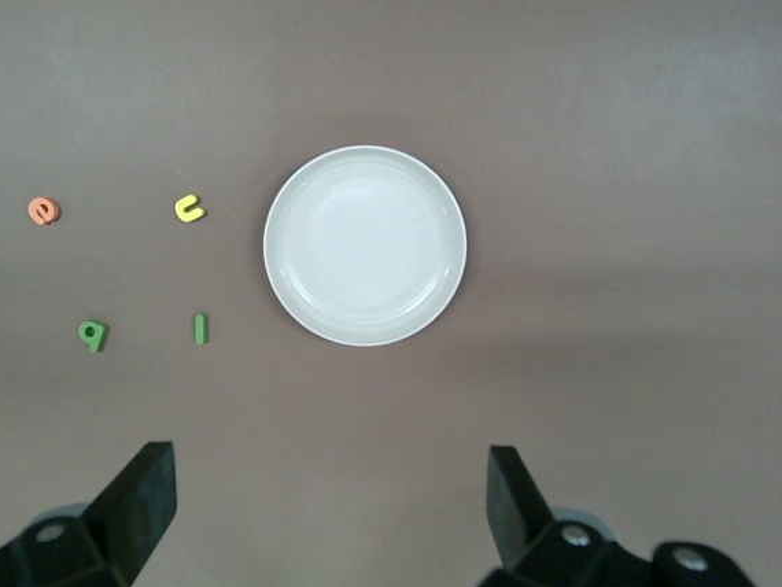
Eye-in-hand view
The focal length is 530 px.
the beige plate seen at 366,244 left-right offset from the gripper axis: 1.0cm to the right
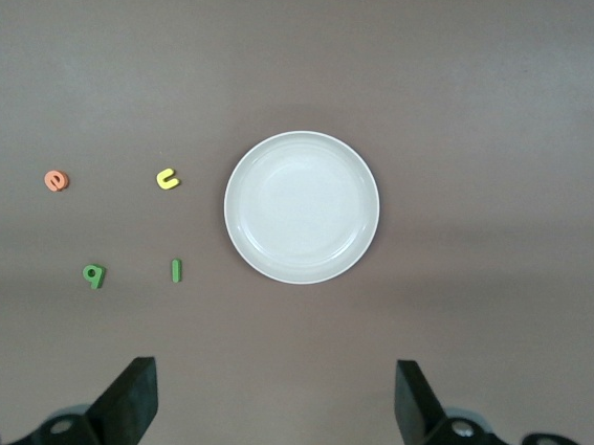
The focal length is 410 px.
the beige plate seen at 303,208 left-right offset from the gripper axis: 1.0cm to the right
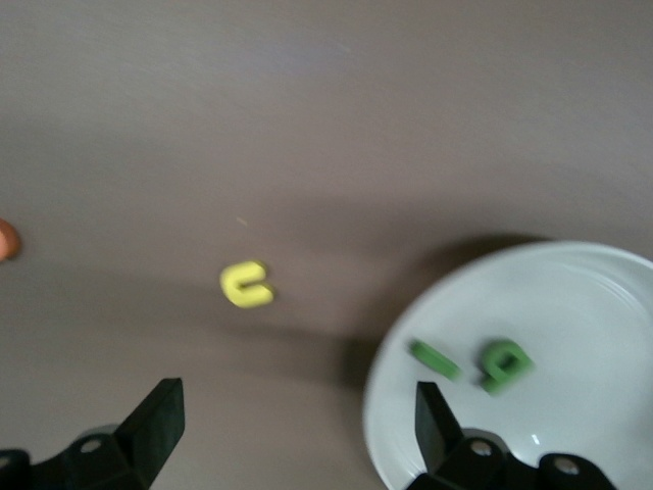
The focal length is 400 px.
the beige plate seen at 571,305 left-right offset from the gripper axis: 14.9cm to the right
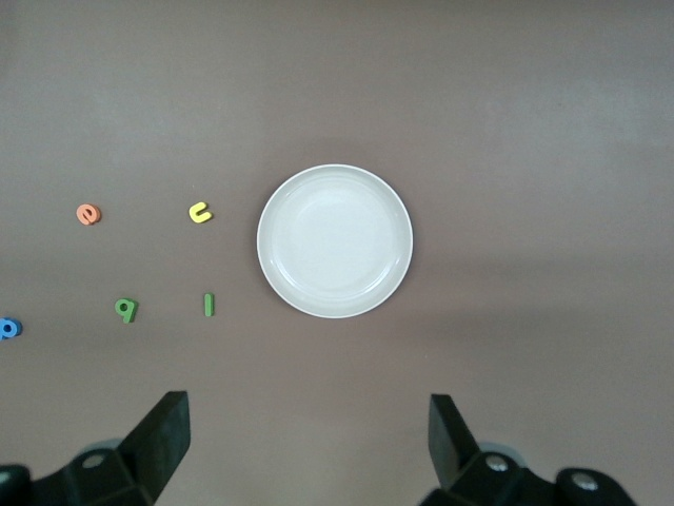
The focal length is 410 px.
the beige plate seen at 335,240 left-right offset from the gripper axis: 0.9cm to the right
